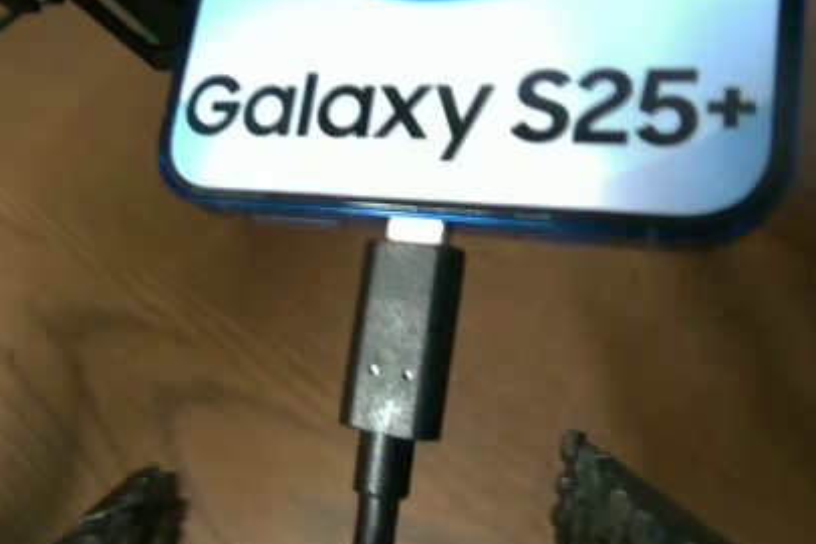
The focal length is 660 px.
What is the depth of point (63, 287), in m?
0.42
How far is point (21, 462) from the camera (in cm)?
36.8
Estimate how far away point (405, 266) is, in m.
0.08
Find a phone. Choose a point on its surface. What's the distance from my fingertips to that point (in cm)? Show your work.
Where the fingertips would meet: pixel (344, 513), depth: about 9.5 cm
Phone: pixel (506, 71), depth: about 7.6 cm
Ahead = object depth - fingertip depth = 7.6 - 9.5 = -1.9 cm
Right of the fingertips: about 1.9 cm
Down from the fingertips: about -5.9 cm
Straight-line distance = sqrt(ahead^2 + right^2 + down^2) = sqrt((-1.9)^2 + 1.9^2 + (-5.9)^2) = 6.5 cm
